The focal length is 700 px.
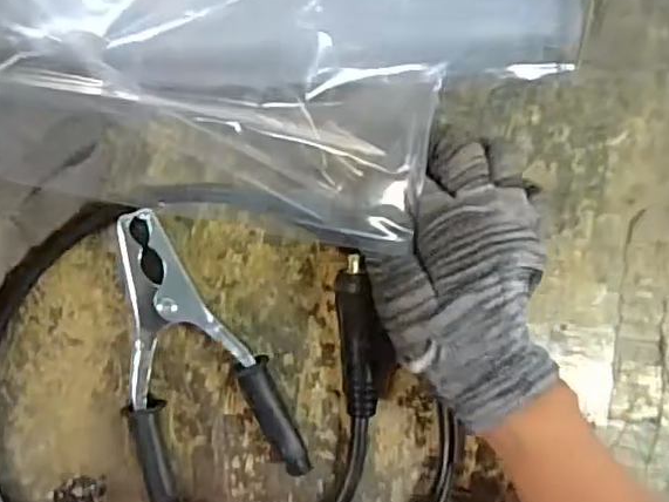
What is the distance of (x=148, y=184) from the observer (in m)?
0.334

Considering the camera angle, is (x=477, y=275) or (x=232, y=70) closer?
(x=477, y=275)

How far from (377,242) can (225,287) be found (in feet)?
0.263

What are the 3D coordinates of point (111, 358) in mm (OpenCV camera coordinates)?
(-110, 52, 329)

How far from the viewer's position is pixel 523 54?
37.8cm

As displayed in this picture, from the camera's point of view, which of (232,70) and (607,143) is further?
(607,143)

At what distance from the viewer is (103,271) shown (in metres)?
0.331

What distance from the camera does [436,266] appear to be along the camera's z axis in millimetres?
312

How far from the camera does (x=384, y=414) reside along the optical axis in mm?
365

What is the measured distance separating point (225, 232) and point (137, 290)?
5.6 cm

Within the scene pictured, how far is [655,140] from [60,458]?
340 millimetres

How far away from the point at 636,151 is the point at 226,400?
0.794 feet

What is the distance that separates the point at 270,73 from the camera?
0.347 metres

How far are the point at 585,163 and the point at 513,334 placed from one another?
113mm

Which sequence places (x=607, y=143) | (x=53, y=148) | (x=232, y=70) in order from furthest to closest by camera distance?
(x=607, y=143), (x=232, y=70), (x=53, y=148)

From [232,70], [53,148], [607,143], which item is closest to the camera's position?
[53,148]

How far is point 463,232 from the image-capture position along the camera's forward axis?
310 millimetres

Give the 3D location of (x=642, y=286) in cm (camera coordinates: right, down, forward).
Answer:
(15.5, 2.1, 39.4)

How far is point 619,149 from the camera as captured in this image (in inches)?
15.46

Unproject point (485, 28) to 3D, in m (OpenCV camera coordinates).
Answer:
(0.069, -0.103, 0.372)

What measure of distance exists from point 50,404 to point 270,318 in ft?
0.386

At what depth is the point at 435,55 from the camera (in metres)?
0.367

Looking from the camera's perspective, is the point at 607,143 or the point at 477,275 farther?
the point at 607,143
